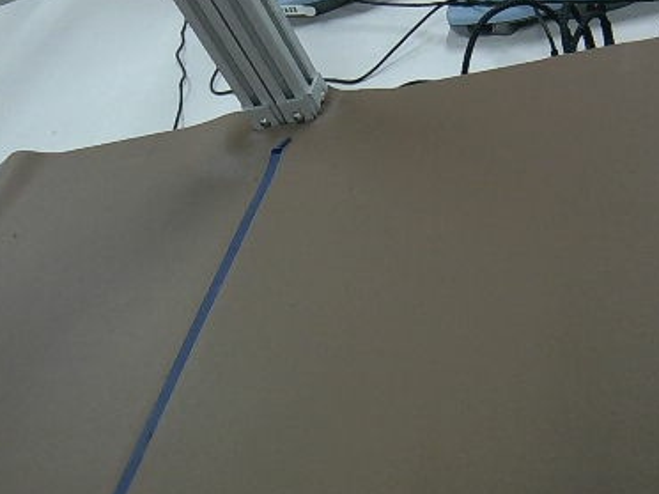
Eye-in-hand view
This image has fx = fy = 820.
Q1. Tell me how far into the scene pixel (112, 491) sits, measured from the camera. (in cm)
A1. It's 49.0 cm away.

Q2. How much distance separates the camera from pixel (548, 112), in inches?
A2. 21.4 in, roughly.

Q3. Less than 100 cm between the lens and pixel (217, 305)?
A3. yes

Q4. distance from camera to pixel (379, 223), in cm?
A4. It's about 54.5 cm away.

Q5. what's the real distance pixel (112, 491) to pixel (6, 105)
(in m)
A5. ~0.980 m

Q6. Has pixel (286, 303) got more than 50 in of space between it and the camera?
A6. no

